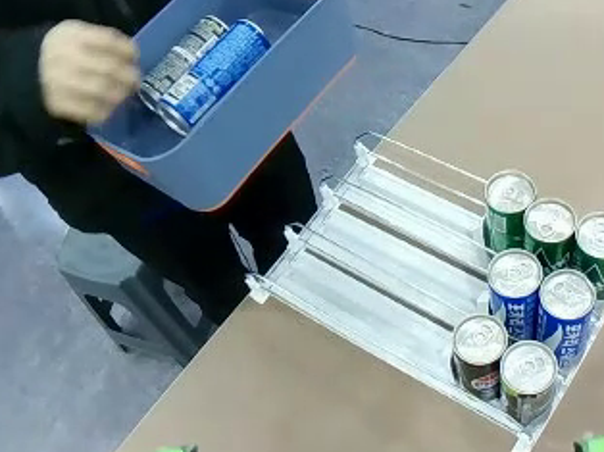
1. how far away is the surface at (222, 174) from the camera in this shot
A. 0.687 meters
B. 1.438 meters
A.
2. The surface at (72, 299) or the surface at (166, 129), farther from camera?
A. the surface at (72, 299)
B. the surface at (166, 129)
A.
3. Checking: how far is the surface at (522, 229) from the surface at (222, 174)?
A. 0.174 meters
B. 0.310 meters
B.
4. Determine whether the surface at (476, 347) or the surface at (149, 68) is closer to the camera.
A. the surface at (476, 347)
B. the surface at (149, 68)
A.
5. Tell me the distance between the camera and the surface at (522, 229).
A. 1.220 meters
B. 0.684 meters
B.
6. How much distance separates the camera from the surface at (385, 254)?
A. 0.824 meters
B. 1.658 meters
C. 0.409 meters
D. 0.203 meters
A.
